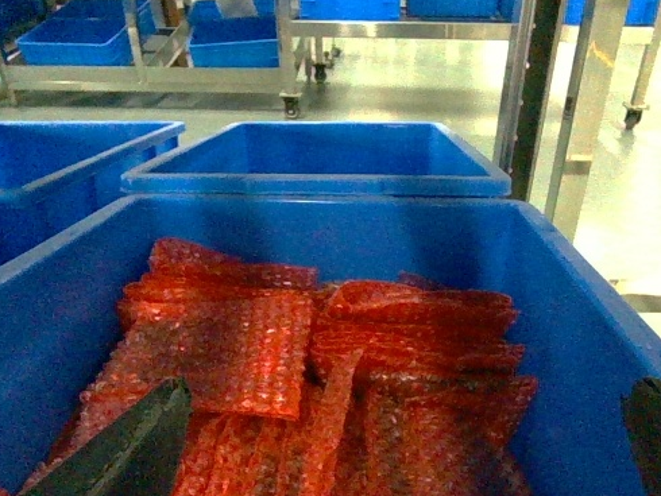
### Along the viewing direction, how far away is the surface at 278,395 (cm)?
32.1 centimetres or so.

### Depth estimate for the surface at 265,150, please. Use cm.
93.0 centimetres from the camera.

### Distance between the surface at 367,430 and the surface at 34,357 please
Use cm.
Straight line: 20.3 centimetres.

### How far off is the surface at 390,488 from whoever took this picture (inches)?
It's 10.9 inches away.

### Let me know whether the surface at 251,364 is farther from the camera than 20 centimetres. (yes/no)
yes

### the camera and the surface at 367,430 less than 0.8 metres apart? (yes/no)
yes

